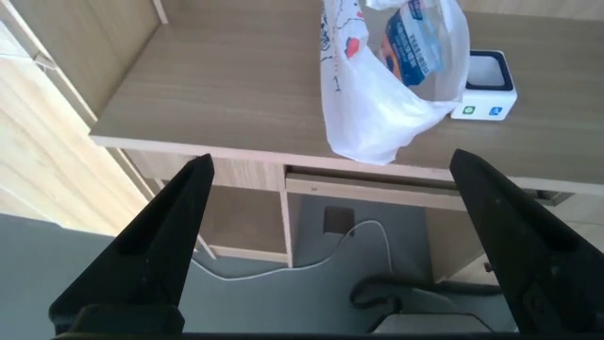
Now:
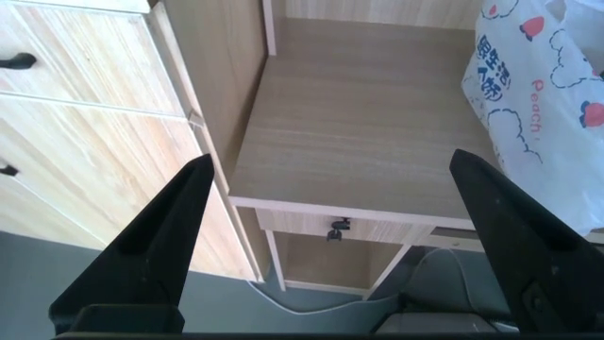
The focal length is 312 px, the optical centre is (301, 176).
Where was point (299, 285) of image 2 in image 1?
[226, 252]
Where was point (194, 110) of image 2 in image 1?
[42, 53]
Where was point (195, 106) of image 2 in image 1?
[41, 48]
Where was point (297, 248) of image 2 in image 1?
[225, 217]
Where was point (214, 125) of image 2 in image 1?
[77, 74]
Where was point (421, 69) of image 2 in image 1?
[297, 36]
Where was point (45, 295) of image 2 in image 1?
out of view
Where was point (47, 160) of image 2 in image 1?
out of view
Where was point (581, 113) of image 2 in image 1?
[346, 48]
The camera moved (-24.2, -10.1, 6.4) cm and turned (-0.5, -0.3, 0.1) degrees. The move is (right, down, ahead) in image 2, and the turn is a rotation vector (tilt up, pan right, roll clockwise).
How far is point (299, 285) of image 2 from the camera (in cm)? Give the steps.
Same point in image 1: (226, 252)
Lens distortion: small
With the camera's turn undone = (226, 252) rotated by (0.5, 0.3, -0.1) degrees = (228, 249)
Disparity in x = 228 − 299 = -71 px
Pixels from centre = 228 − 301 = -73 px
Depth = (focal length × move right − pixels from centre × move ahead) / disparity = (312 × (-24.2) − (-73) × 6.4) / (-71) = (-7550.4 − (-467.2)) / (-71) = -7083.2 / (-71) = 99.8 cm
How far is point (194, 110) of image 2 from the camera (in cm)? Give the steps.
Same point in image 1: (42, 53)
Lens distortion: small
With the camera's turn undone = (42, 53) rotated by (0.5, 0.3, -0.1) degrees = (44, 51)
Disparity in x = 44 − 194 = -150 px
Pixels from centre = 44 − 301 = -257 px
Depth = (focal length × move right − pixels from centre × move ahead) / disparity = (312 × (-24.2) − (-257) × 6.4) / (-150) = (-7550.4 − (-1644.8)) / (-150) = -5905.6 / (-150) = 39.4 cm
